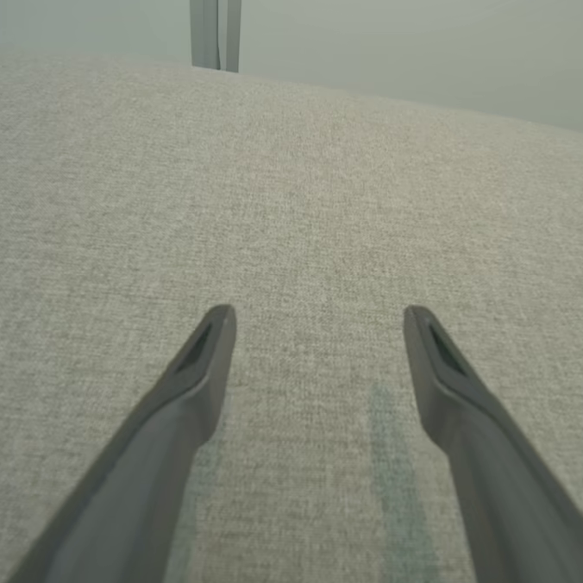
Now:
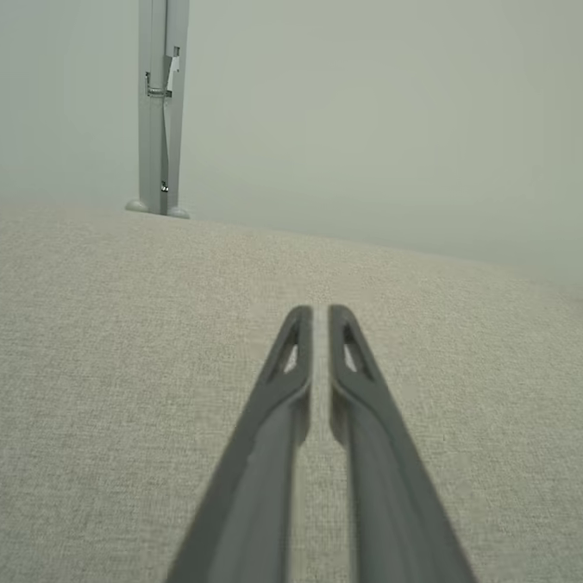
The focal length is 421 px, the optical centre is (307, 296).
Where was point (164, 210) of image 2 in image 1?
hidden
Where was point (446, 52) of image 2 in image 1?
out of view
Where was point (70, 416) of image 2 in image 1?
[130, 371]
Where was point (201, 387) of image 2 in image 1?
[348, 321]
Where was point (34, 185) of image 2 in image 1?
[68, 54]
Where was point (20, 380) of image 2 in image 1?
[41, 302]
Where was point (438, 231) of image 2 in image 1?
[566, 114]
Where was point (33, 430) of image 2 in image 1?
[66, 397]
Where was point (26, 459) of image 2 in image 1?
[56, 455]
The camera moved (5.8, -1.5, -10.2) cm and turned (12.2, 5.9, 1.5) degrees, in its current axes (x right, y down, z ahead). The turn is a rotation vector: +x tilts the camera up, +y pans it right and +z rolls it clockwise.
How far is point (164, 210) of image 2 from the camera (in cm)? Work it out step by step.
Match in image 1: hidden, so can't triangulate
Depth by eye ≈ 70.6 cm
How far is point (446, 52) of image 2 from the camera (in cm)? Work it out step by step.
Match in image 1: out of view, so can't triangulate
Depth by eye ≈ 61.3 cm
